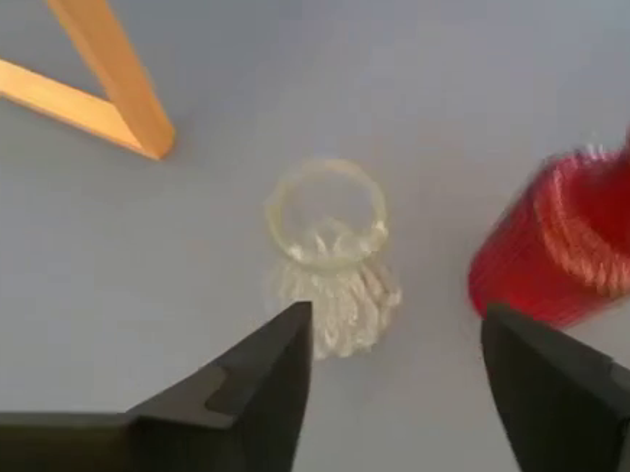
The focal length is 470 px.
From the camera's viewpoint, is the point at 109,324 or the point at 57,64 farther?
the point at 57,64

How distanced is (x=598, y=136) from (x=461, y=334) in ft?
0.52

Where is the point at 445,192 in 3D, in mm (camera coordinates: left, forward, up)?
(-75, 264, 25)

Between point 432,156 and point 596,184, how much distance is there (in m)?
0.13

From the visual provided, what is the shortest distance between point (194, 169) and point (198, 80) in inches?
2.59

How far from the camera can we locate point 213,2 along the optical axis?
0.33 metres

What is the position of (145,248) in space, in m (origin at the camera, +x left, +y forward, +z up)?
(0.090, 0.257, -0.007)

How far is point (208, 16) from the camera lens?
324 mm

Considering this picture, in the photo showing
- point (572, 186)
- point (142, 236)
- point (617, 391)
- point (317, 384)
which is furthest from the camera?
point (142, 236)

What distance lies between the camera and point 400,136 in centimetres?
28.0

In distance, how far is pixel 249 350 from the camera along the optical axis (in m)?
0.08

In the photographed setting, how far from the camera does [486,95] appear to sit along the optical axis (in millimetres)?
290

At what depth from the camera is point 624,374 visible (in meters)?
0.07

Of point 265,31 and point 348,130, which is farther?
point 265,31

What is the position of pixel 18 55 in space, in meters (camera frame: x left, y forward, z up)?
(0.190, 0.315, 0.116)

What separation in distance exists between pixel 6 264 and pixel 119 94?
111mm

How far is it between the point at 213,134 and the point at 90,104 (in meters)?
0.07

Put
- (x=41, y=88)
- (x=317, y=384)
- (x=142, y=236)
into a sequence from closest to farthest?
(x=317, y=384) → (x=142, y=236) → (x=41, y=88)

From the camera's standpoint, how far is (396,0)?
32.5 centimetres

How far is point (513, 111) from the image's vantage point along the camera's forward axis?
0.932 feet

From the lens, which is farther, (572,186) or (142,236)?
(142,236)

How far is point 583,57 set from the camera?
0.30 m

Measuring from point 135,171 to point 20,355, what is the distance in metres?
0.11
